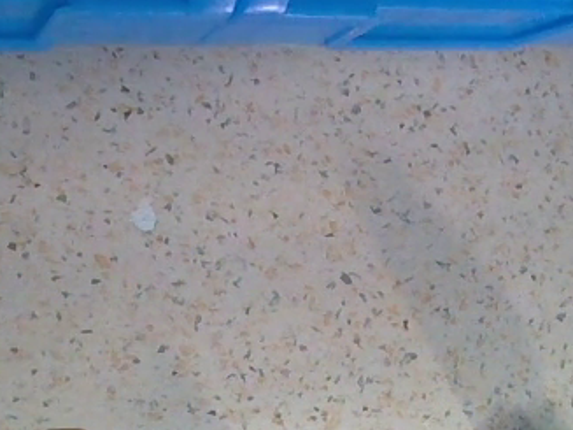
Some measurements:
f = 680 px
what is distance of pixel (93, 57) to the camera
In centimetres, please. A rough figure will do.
Approx. 20 cm.
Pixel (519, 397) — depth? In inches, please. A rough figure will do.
Approx. 11 in.
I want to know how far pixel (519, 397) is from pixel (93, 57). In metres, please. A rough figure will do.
Approx. 0.20 m.
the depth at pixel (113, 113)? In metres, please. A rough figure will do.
Approx. 0.20 m.
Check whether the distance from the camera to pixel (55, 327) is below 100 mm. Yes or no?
No.
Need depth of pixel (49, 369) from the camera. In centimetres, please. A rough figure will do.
Approx. 19 cm.
